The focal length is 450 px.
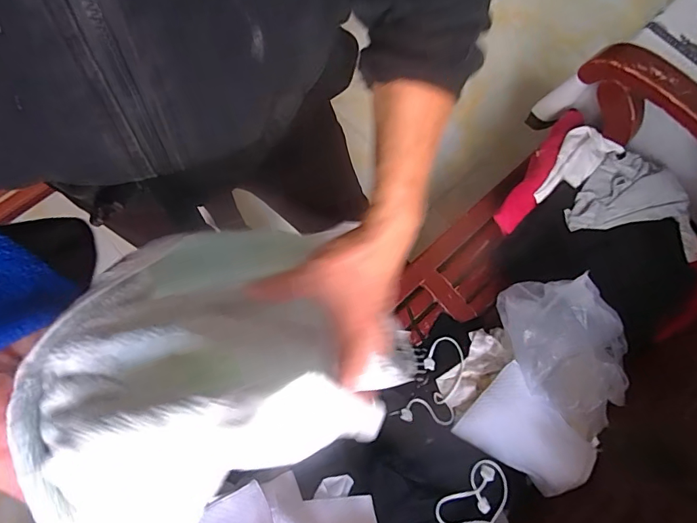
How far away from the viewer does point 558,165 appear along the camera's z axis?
3.216 ft

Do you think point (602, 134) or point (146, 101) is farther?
point (602, 134)

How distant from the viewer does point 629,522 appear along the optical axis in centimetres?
71.4

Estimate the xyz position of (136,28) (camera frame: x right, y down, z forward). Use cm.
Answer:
(-9.2, -10.1, 19.4)

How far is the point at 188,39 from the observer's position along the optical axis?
21.0 centimetres

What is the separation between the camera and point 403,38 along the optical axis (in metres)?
0.325

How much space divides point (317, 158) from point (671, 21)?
0.844 metres

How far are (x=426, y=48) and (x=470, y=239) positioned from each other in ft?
2.410

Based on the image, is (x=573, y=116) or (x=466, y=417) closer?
(x=466, y=417)

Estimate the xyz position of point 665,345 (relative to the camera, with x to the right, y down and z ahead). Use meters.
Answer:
(0.695, 0.185, 0.979)

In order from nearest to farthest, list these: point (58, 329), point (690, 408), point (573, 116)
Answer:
point (58, 329)
point (690, 408)
point (573, 116)

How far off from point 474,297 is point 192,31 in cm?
84.5

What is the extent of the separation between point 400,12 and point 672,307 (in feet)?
3.103

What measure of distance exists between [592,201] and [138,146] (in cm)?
93.7

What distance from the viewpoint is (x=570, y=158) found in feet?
3.211

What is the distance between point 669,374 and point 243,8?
1110 millimetres

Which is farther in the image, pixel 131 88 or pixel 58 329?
pixel 58 329

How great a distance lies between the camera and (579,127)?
3.336 feet

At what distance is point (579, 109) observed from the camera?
1.094m

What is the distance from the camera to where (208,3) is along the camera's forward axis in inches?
8.00

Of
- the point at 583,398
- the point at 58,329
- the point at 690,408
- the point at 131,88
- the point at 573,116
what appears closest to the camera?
the point at 131,88

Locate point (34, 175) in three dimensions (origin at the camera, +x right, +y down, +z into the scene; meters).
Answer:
(-0.175, -0.048, 0.249)

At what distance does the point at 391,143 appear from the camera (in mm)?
341
